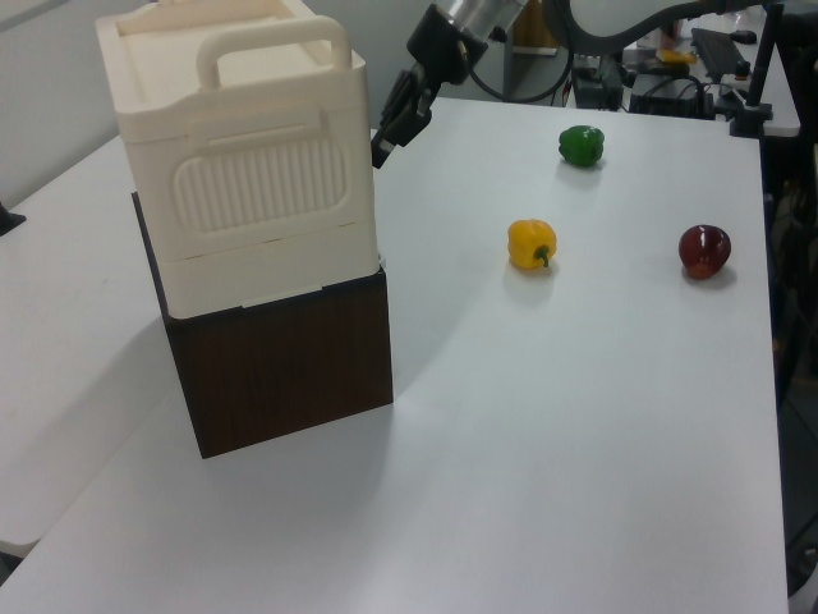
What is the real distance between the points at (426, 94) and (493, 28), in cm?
9.5
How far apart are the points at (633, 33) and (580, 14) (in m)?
0.05
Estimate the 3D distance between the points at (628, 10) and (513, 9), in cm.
14.0
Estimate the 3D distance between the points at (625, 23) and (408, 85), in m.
0.24
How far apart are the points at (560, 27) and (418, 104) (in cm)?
17.3
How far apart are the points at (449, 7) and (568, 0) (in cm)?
14.1
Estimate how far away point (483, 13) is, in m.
0.78
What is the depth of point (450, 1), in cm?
78.2
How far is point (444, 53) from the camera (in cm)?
80.6
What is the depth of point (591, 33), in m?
0.70
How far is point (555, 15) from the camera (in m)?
0.71
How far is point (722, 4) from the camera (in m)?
0.69
